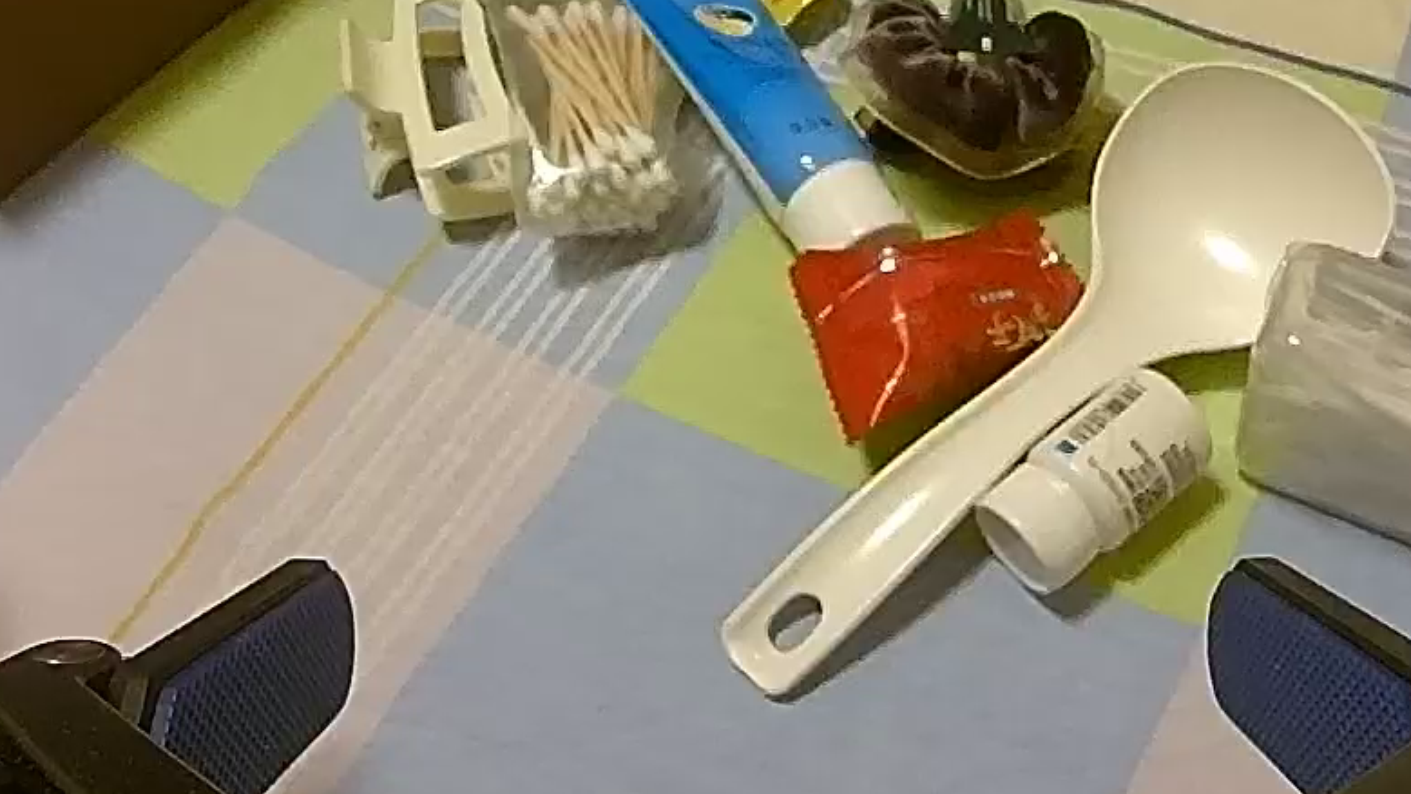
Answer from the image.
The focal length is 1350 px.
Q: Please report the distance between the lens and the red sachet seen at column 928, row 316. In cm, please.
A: About 29.2 cm
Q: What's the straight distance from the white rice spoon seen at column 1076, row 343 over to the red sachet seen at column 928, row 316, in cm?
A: About 3.5 cm
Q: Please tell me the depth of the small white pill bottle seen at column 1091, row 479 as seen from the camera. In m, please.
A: About 0.264 m
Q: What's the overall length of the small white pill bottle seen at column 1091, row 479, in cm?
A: About 5.1 cm
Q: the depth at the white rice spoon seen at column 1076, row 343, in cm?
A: About 29.5 cm
